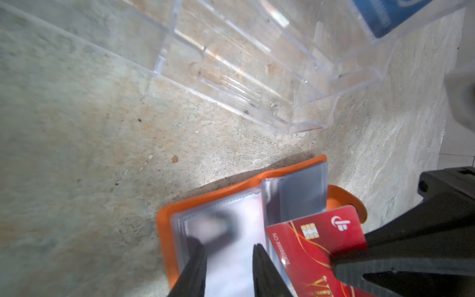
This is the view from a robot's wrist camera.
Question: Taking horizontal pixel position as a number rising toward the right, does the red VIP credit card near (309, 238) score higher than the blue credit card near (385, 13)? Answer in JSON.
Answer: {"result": "no"}

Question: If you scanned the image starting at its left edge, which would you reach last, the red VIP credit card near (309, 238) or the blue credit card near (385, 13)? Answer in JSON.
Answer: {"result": "the blue credit card"}

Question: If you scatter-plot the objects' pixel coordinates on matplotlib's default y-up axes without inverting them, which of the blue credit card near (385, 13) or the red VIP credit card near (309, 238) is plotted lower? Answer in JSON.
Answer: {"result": "the blue credit card"}

